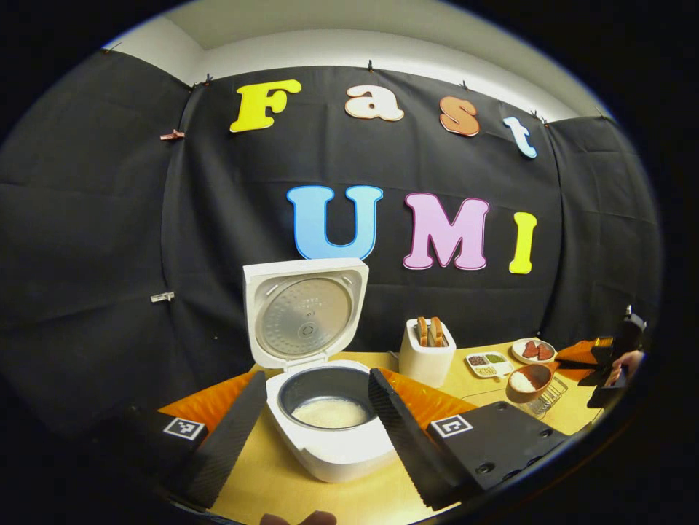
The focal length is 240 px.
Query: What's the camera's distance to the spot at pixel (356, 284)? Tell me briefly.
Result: The camera depth at the spot at pixel (356, 284) is 46.9cm.
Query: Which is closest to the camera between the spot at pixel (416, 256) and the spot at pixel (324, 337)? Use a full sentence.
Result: Of the spot at pixel (416, 256) and the spot at pixel (324, 337), the lower depth value goes to the spot at pixel (324, 337).
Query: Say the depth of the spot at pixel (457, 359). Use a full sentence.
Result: The camera sees the spot at pixel (457, 359) at a depth of 69.6cm.
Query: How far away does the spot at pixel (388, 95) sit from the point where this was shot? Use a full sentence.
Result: Measured from the camera, the spot at pixel (388, 95) is 72.0cm away.
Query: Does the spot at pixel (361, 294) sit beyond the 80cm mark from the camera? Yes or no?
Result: No.
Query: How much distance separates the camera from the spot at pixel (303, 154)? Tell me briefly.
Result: The spot at pixel (303, 154) sits 76.0cm from the camera.
